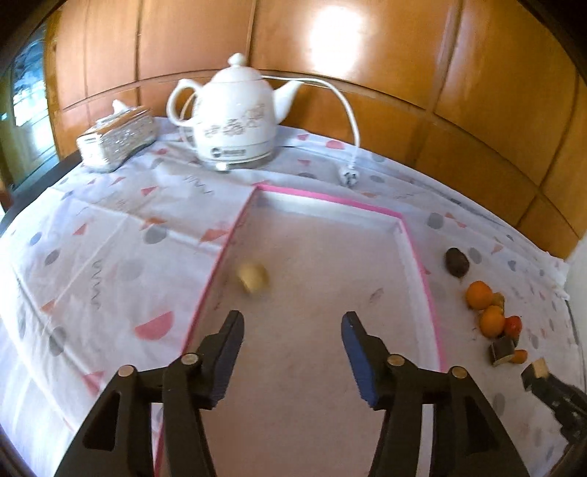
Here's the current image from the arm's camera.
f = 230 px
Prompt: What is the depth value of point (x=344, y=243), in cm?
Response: Around 24.6 cm

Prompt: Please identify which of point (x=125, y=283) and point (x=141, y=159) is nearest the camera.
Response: Point (x=125, y=283)

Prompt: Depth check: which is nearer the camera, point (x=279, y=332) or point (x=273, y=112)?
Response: Point (x=279, y=332)

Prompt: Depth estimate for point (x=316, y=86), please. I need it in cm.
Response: Around 35.3 cm

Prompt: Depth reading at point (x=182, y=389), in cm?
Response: Around 5.7 cm

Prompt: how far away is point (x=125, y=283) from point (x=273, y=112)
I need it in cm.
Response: Around 31.9 cm

